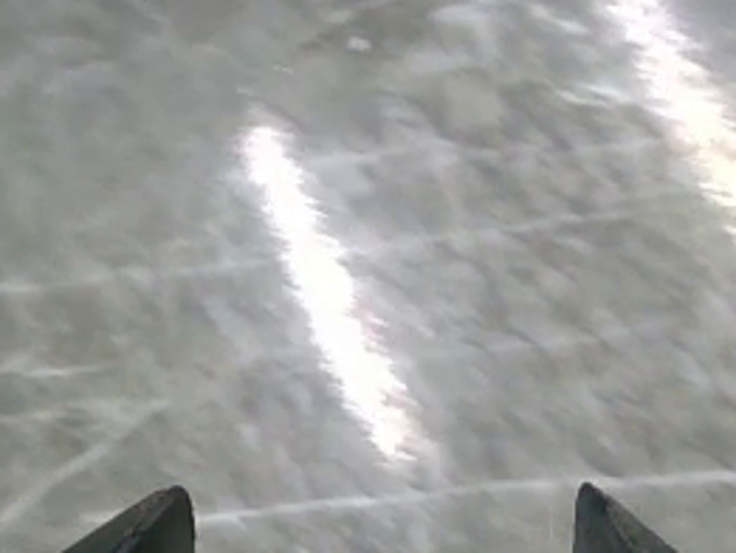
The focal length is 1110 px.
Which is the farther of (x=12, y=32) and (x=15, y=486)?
(x=12, y=32)

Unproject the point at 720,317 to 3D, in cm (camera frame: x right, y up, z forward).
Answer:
(9.5, -1.1, 29.6)

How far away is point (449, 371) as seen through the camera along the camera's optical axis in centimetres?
32.1

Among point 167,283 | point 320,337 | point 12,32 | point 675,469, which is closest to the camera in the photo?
point 675,469

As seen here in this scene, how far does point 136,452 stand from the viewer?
0.354m

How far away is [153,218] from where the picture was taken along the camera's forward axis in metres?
0.366

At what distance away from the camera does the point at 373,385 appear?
0.329 m

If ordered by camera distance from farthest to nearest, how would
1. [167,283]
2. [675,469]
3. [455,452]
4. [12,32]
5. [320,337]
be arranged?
[12,32], [167,283], [320,337], [455,452], [675,469]

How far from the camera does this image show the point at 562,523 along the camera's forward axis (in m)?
0.301

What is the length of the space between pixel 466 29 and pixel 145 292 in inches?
5.15

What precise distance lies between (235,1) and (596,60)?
12.1cm

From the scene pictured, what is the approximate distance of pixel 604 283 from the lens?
308mm

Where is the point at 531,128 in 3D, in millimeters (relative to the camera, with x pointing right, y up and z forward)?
(47, 42, 324)

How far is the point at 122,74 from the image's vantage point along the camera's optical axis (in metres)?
0.381

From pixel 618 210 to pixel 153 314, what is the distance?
151mm

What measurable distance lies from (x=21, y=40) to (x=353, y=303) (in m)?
0.160

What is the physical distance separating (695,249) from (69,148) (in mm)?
210

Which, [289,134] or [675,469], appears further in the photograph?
[289,134]

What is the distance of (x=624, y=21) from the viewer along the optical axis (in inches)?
12.59

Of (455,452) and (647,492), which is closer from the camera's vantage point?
(647,492)

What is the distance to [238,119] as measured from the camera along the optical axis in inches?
14.22

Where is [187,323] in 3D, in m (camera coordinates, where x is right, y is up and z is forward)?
(-0.057, -0.015, 0.355)
